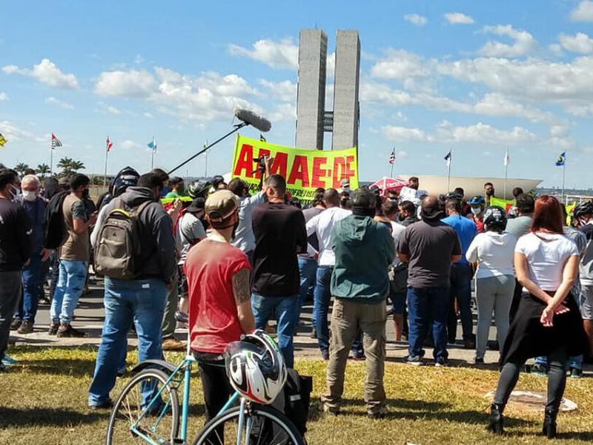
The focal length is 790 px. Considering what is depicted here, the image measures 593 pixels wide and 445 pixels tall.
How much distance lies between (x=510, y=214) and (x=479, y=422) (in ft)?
18.5

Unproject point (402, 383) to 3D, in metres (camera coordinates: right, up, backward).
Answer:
(1.02, -1.56, -7.62)

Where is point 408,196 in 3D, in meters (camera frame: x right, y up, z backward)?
(2.00, 0.46, -14.03)

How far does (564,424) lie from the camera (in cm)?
649

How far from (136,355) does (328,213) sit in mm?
2608

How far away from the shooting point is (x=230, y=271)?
174 inches

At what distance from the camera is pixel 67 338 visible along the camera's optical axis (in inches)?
374

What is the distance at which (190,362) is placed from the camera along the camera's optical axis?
4.55 metres

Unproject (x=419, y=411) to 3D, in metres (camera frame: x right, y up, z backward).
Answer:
(1.06, -1.63, -6.77)

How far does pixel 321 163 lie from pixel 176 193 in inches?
139

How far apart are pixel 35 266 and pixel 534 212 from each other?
5.98 metres

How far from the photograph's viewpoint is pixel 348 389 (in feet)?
24.4

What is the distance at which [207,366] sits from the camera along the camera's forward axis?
178 inches

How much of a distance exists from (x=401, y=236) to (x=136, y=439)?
4.49 m

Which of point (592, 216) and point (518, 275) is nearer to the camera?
point (518, 275)

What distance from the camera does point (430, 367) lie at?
8.43 m

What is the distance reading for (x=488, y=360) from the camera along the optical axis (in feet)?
30.0

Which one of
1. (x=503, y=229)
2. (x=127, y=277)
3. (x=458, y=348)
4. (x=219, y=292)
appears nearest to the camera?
(x=219, y=292)

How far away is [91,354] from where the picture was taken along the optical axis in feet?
28.1

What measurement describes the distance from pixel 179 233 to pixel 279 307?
8.95ft

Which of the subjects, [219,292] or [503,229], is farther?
[503,229]

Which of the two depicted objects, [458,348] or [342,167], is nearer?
[458,348]

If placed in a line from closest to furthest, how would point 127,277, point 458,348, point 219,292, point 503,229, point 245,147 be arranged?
point 219,292 → point 127,277 → point 503,229 → point 458,348 → point 245,147
